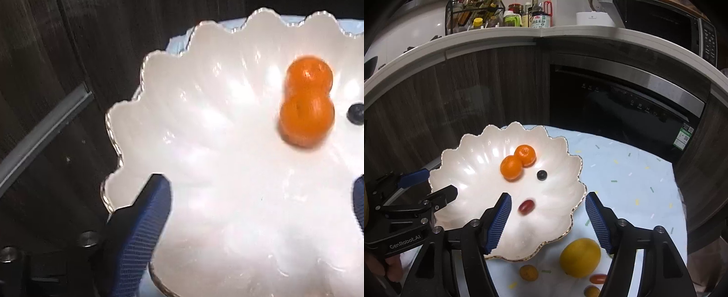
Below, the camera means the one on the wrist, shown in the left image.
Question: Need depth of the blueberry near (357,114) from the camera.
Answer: Around 24.3 cm.

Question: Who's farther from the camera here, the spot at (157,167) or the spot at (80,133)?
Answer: The spot at (80,133).

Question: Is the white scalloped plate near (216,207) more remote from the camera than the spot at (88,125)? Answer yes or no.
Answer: No.

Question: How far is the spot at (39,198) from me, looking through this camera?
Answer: Around 43.5 cm.

